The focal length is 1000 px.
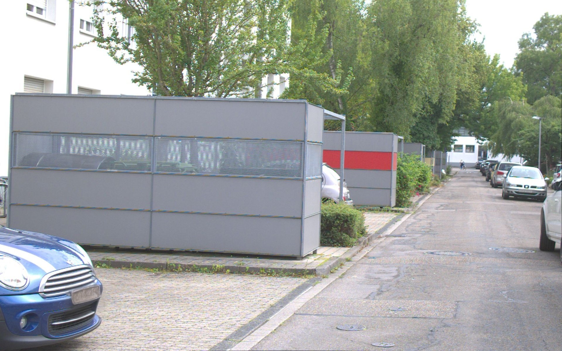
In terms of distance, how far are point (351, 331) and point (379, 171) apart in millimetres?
21241

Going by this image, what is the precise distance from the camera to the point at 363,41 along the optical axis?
43907 millimetres

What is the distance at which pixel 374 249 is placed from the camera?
17.3 metres

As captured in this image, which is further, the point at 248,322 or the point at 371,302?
the point at 371,302

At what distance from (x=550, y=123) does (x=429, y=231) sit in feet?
167

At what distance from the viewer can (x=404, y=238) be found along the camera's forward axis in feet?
66.2

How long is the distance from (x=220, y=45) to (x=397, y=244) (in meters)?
4.97

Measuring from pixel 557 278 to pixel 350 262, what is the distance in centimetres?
313

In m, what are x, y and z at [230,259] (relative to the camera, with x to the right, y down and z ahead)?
(-0.69, 1.22, 14.10)

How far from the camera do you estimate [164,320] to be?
9.42 m

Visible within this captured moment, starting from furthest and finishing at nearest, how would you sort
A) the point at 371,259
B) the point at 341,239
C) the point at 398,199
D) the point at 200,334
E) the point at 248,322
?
the point at 398,199, the point at 341,239, the point at 371,259, the point at 248,322, the point at 200,334

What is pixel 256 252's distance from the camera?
1441 cm

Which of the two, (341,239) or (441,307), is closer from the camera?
(441,307)

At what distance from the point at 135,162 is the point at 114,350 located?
7.20 metres

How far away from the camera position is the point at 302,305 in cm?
1051

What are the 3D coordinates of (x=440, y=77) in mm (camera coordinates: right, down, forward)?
(7051, -4129, 43964)

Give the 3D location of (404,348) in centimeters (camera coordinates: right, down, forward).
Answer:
(102, 143, 816)

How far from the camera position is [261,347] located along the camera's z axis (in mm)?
8228

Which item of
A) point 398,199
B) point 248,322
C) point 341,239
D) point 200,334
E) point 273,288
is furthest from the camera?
point 398,199

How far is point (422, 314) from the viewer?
9.99 meters

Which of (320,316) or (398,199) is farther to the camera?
(398,199)

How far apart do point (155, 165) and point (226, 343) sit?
22.4 feet

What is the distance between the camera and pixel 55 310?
7.24m
